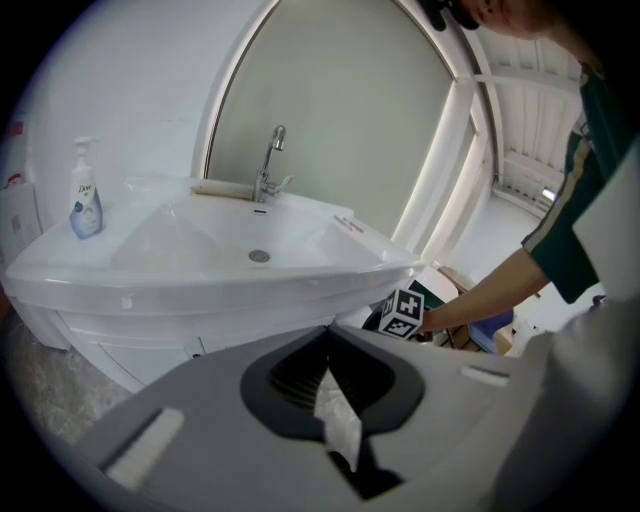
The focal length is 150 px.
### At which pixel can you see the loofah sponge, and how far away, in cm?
not found

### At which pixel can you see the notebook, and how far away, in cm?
can't see any notebook

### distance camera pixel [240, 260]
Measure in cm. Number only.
41.9

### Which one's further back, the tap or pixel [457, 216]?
pixel [457, 216]

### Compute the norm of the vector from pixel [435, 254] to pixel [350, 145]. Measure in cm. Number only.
215.4

